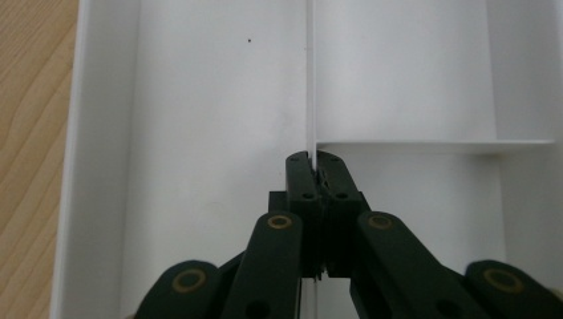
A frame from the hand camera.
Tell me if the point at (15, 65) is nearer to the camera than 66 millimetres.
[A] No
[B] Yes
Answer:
A
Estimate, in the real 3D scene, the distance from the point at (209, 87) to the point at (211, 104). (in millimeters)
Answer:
8 millimetres
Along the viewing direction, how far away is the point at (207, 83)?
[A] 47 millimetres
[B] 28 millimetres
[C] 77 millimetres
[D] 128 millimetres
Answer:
D
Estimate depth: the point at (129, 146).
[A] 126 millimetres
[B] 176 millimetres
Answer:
A
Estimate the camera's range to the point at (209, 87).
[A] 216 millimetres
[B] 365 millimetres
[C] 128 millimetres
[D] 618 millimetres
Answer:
C
